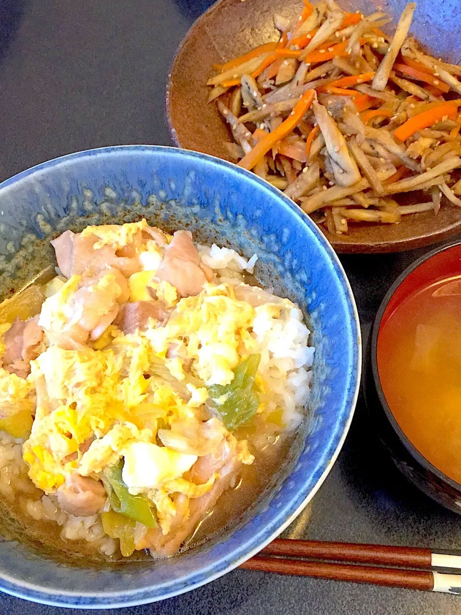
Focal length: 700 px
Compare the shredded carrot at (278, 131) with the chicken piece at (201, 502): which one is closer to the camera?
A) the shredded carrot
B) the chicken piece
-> B)
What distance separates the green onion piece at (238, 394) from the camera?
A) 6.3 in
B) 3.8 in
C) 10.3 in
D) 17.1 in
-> C)
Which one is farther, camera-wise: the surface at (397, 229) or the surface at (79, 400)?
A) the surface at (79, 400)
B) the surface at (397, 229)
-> B)
